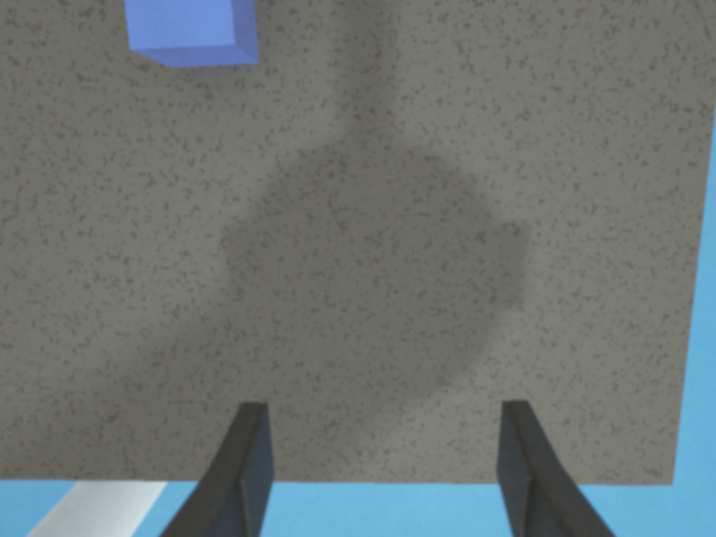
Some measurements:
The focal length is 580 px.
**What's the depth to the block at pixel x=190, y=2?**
About 24.1 centimetres

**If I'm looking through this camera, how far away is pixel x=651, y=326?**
About 30.6 centimetres

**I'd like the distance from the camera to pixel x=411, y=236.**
About 30.3 centimetres

